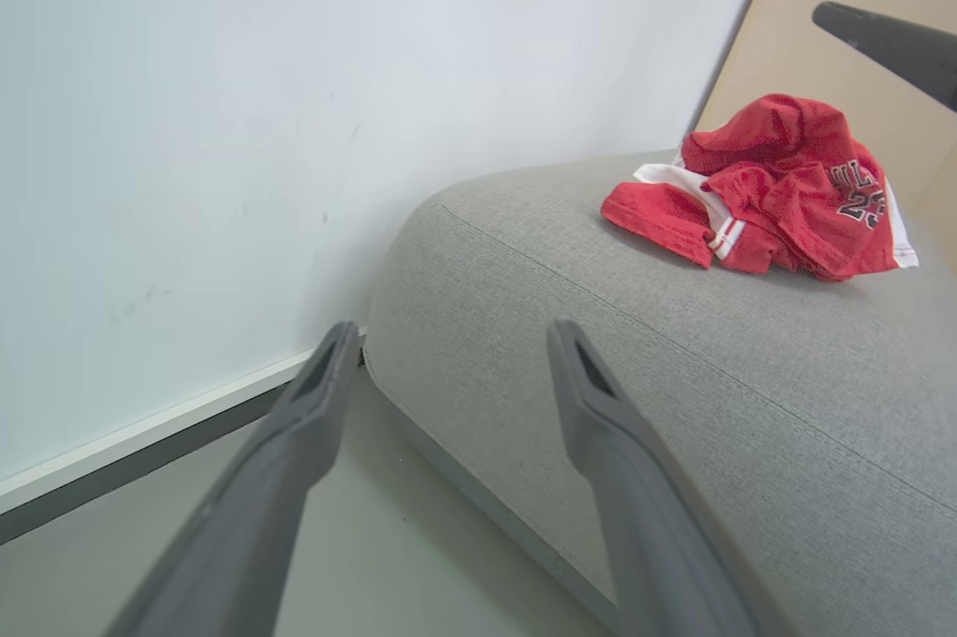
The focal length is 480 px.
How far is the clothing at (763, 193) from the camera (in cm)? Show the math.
True size: about 13.8 cm
Endpoints: (756, 273), (772, 95)
Size in pixels = sqrt((772 - 756)^2 + (273 - 95)^2) = 179 px
Distance = focal length * true size / size in pixels = 480 * 13.8 / 179 = 37.0 cm
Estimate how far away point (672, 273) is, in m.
0.372
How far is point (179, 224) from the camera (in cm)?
38.6
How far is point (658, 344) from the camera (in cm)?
33.8
